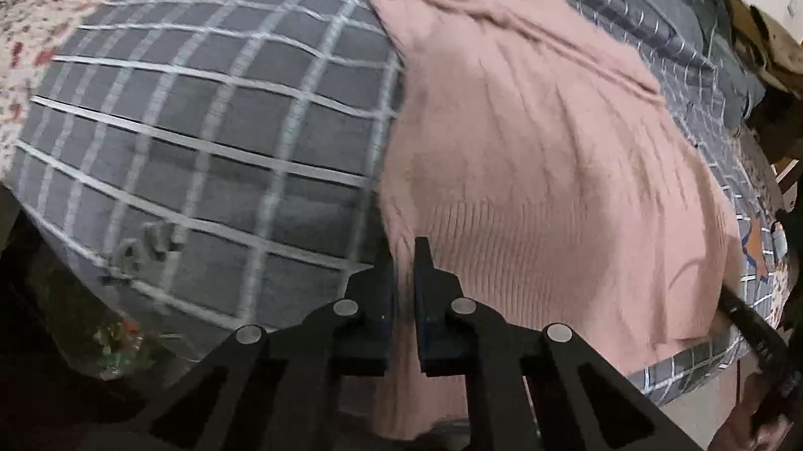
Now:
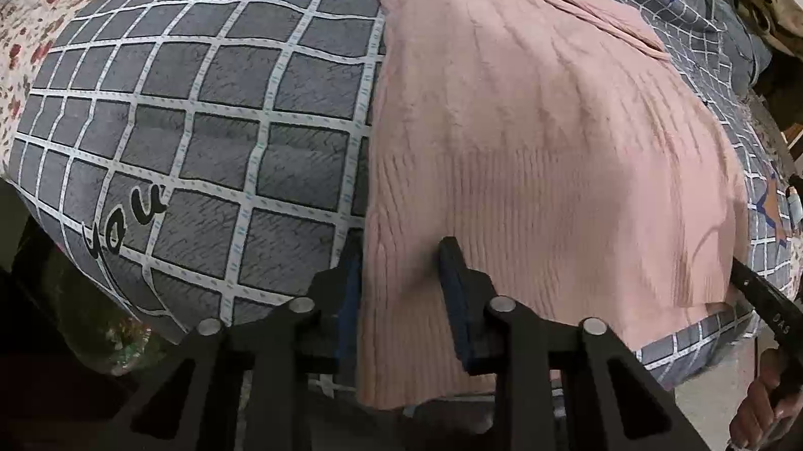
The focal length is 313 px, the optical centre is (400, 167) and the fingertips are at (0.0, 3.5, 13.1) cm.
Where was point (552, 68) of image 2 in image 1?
[551, 123]
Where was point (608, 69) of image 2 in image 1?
[604, 118]
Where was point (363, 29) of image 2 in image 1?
[375, 79]
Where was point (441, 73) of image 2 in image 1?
[448, 131]
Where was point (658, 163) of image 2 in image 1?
[642, 212]
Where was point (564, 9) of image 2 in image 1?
[566, 54]
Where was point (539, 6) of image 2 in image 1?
[543, 52]
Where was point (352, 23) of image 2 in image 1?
[365, 71]
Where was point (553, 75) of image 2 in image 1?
[551, 131]
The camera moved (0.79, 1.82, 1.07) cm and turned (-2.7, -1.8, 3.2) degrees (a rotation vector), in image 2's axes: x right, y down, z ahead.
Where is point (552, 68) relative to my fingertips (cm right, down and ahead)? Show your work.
In image 1: (551, 123)
Lens distortion: too large to triangulate
Estimated depth ≈ 15.5 cm
Right of the camera ≈ 8.6 cm
Down from the camera ≈ -5.6 cm
From the fingertips = (right, down, depth) − fingertips = (8.6, -5.6, 15.5) − (0.0, 3.5, 13.1) = (8.6, -9.1, 2.4) cm
Between the fingers? no
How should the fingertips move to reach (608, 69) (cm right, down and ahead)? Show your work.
In image 1: (604, 118)
Lens distortion: too large to triangulate
Estimated depth ≈ 17.4 cm
Right of the camera ≈ 14.5 cm
Down from the camera ≈ -6.8 cm
From the fingertips = (right, down, depth) − fingertips = (14.5, -6.8, 17.4) − (0.0, 3.5, 13.1) = (14.5, -10.3, 4.3) cm
Between the fingers? no
